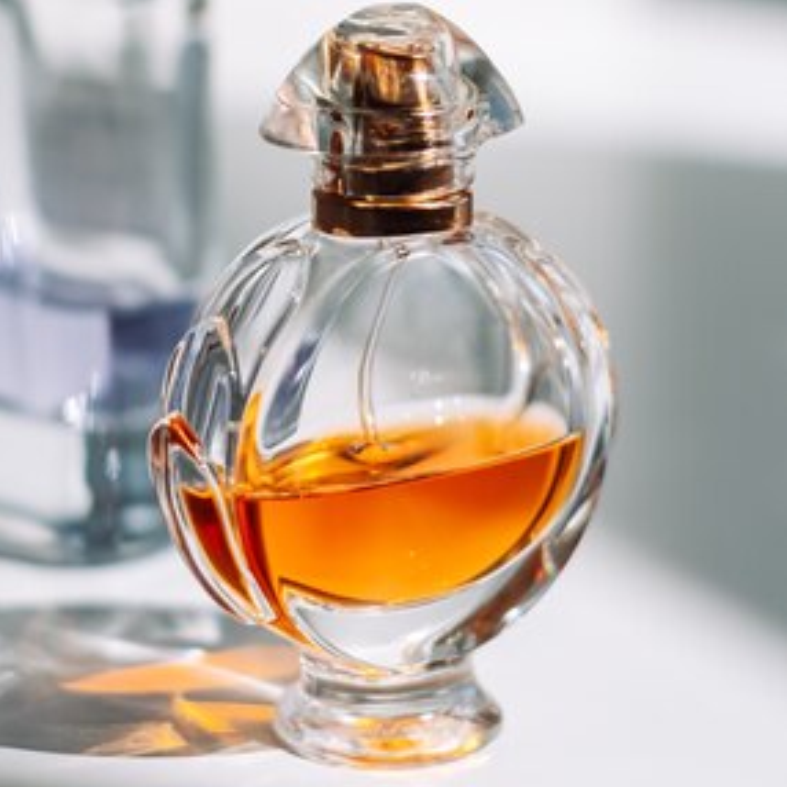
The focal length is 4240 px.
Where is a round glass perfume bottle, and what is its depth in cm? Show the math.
Location: (389, 405)
Edges: (372, 763), (405, 9)
Span in the image = √((405 - 372)² + (763 - 9)²) = 755 px
Actual span ≈ 10.2 cm
Depth = focal length · actual span / span in the image = 4240 · 10.2 / 755 = 57.3 cm
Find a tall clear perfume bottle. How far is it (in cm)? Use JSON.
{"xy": [4, 138], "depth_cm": 69.0}
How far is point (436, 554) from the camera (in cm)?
56.6
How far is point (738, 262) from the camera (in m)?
0.823
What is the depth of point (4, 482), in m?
0.665
